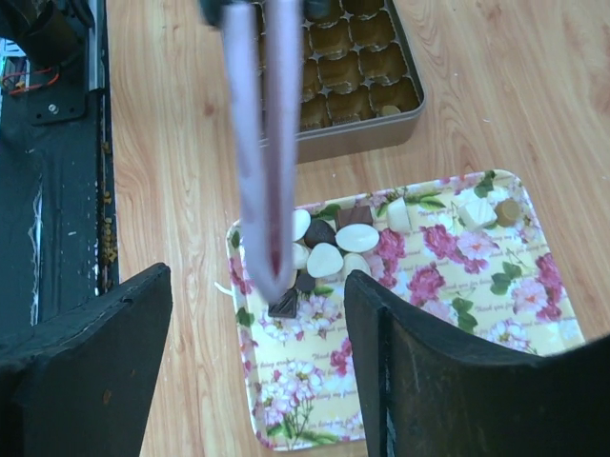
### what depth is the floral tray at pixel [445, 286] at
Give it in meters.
Estimated at 0.395 m.

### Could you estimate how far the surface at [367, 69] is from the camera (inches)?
The depth is 17.0 in.

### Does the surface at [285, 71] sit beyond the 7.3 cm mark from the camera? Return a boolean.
true

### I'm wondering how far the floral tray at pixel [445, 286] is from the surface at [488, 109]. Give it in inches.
Somewhere around 8.0 in.

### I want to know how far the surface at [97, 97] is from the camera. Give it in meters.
Its depth is about 0.464 m.

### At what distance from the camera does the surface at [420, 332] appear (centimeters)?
About 8.7 cm.

